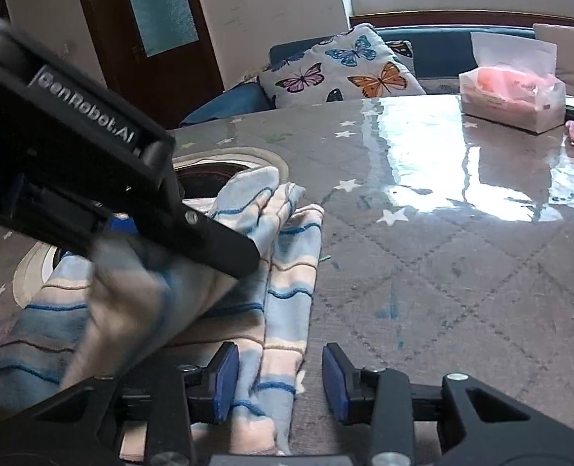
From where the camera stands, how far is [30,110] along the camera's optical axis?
0.08 m

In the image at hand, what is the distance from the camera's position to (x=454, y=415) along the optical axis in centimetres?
6.9

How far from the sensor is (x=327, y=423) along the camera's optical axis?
0.452ft

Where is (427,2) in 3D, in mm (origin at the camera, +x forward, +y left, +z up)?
(1924, -876, 1459)

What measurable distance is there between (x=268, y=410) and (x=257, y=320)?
4.8 centimetres

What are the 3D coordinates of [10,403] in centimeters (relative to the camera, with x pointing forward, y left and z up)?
(15.6, 15.9, -9.4)

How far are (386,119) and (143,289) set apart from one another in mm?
408

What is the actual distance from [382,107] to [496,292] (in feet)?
1.30

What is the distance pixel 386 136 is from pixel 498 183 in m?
0.16

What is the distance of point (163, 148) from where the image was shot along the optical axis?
0.11m

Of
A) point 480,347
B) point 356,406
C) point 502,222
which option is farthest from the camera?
point 502,222

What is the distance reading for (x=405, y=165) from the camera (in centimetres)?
32.8

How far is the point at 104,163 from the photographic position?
0.325ft

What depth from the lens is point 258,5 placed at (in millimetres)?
1799

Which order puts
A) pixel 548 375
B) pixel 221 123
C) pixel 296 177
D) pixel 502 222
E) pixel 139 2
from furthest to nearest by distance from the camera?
1. pixel 139 2
2. pixel 221 123
3. pixel 296 177
4. pixel 502 222
5. pixel 548 375

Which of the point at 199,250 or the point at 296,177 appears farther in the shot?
the point at 296,177

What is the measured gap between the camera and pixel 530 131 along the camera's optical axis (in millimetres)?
353

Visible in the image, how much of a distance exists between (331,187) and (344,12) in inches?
71.84

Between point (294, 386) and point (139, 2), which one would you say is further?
point (139, 2)

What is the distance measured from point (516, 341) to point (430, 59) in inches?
69.91

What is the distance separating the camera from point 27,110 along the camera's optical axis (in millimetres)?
79

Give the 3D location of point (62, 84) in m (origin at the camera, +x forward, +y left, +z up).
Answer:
(0.083, 0.060, 0.041)

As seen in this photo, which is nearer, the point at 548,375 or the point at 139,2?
the point at 548,375
